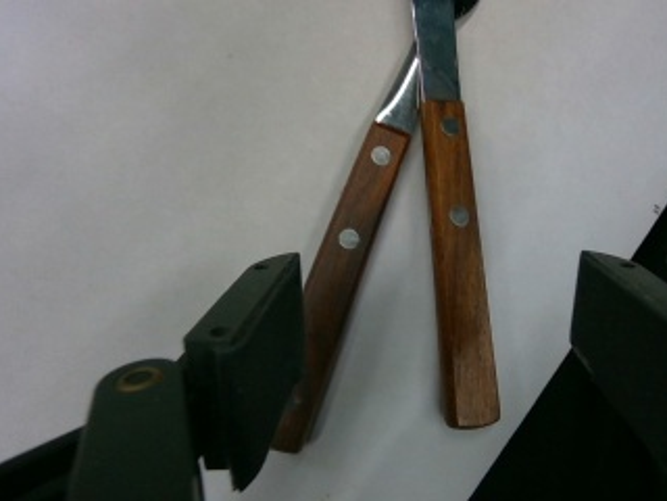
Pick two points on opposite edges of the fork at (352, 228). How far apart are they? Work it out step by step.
Real size ≈ 12.9 cm
Edge pixels: (277, 450), (414, 47)
Apparent size = √((414 - 277)² + (450 - 47)²) = 426 px
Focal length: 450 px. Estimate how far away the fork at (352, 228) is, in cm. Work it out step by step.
Depth = focal length · real size / apparent size = 450 · 12.9 / 426 = 13.6 cm
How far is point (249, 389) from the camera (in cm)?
6.8
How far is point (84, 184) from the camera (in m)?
0.134
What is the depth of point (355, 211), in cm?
13.2
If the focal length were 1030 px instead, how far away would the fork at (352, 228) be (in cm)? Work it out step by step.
Depth = focal length · real size / apparent size = 1030 · 12.9 / 426 = 31.2 cm
